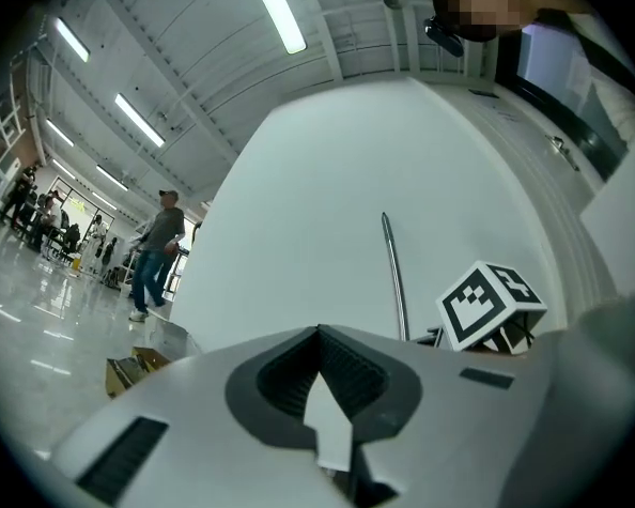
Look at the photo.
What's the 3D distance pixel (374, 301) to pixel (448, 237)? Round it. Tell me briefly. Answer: roughly 25cm
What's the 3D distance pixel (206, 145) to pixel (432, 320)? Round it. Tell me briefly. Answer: roughly 381cm
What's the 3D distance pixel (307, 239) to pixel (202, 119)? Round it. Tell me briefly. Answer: roughly 299cm
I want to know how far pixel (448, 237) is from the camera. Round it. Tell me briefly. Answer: About 35cm.
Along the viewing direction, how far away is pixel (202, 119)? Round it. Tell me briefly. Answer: About 173cm from the camera.
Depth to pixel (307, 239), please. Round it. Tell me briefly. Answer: About 49cm.
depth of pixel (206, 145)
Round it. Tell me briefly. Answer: Somewhere near 234cm.
